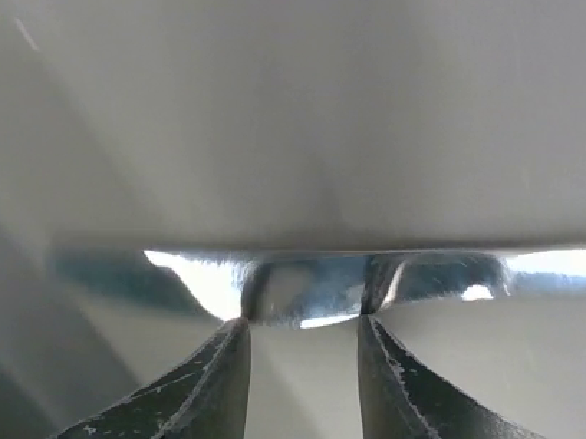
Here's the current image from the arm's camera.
Operator: How far away from the viewer does point <322, 23> sit?
A: 52 mm
B: 79 mm
C: 34 mm
D: 119 mm
Robot: D
Operator: Which has the larger distance to the camera, point <464, 114> or point <300, 435>?
A: point <464, 114>
B: point <300, 435>
Robot: B
Operator: Point <565, 281> closer than 200 mm to the lens?
A: Yes
B: No
Robot: A
Operator: Depth reading at point <332, 45>?
A: 121 mm
B: 81 mm
Robot: A
Operator: Using depth, how far is point <273, 214> from point <464, 114>?
A: 31 mm
B: 50 mm
C: 19 mm
Robot: B
